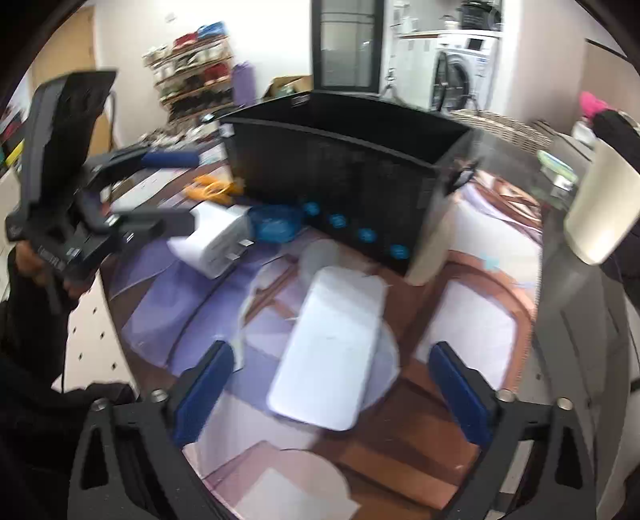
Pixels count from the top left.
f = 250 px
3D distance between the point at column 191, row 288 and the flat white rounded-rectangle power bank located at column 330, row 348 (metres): 0.098
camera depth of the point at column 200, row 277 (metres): 0.146
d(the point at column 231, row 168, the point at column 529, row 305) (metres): 0.259
